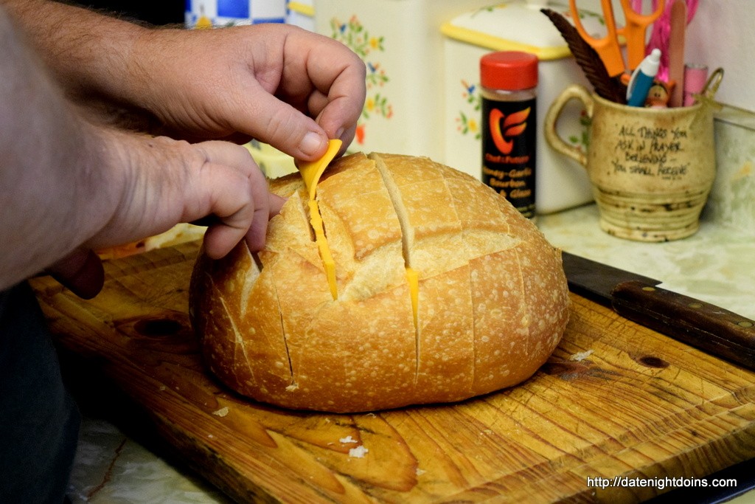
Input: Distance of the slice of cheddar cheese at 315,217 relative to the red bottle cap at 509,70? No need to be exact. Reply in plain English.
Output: Going straight from the red bottle cap at 509,70 to the slice of cheddar cheese at 315,217 covers 28 cm.
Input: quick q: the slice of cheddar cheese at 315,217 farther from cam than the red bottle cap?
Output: no
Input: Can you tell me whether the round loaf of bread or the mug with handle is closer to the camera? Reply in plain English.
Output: For the round loaf of bread versus the mug with handle, closer to the camera is the round loaf of bread.
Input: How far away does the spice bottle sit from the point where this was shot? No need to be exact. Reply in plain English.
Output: The spice bottle lies at roughly 109 cm from the camera.
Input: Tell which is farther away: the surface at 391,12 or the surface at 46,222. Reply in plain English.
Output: Given the surface at 391,12 and the surface at 46,222, the farther one from the lens is the surface at 391,12.
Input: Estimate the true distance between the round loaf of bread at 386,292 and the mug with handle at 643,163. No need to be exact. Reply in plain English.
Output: The direct distance between the round loaf of bread at 386,292 and the mug with handle at 643,163 works out to 32 cm.
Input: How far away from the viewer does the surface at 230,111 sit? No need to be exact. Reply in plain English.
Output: Along the camera's viewing axis, the surface at 230,111 is 86 cm out.
